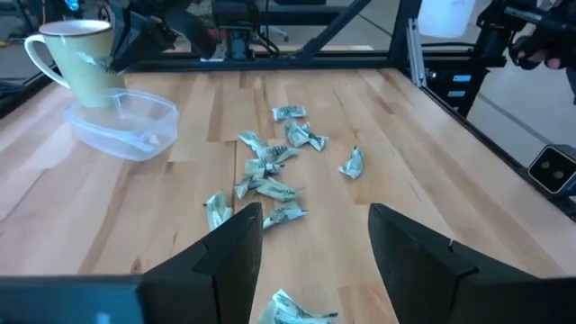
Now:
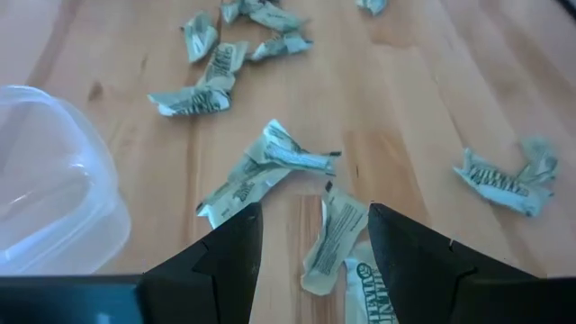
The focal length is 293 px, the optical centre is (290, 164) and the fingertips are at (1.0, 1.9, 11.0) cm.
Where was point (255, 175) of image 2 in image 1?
out of view
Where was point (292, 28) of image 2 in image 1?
[290, 199]
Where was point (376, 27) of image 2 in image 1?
[356, 189]
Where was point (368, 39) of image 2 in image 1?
[351, 200]
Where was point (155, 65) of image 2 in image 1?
[182, 239]
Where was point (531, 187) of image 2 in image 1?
out of view
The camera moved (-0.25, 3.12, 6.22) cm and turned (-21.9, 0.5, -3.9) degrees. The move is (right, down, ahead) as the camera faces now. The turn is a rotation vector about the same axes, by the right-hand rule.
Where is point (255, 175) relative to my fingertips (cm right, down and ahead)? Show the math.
Match in image 1: out of view, so can't triangulate
Depth ≈ 17.2 cm
Right of the camera = (x - centre x) · depth / focal length = (255 - 290) · 17.2 / 293 = -2.1 cm
Down from the camera = (y - centre y) · depth / focal length = (175 - 164) · 17.2 / 293 = 0.6 cm
Offset = (right, down, depth) - fingertips = (-2.1, 0.6, 17.2) - (1.0, 1.9, 11.0) = (-3.1, -1.3, 6.2) cm
Would closing now pinch that exact spot? no
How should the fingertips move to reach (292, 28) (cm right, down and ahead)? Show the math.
Match in image 1: (290, 199)
Lens distortion: small
With the camera's turn undone = (290, 199) rotated by (21.9, -0.5, 3.9) degrees = (289, 85)
Disparity in y = 85 - 28 = 57 px
Pixels from centre = 85 - 164 = -79 px
Depth = (focal length · move down - pixels from centre · move ahead) / disparity = (293 · 3.12 - (-79) · 6.22) / 57 = (914.16 - (-491.38)) / 57 = 1405.54 / 57 = 24.7 cm
Right of the camera ≈ 0.2 cm
Down from the camera ≈ -11.6 cm
Offset = (right, down, depth) - fingertips = (0.2, -11.6, 24.7) - (1.0, 1.9, 11.0) = (-0.8, -13.5, 13.7) cm
Would closing now pinch that exact spot? no
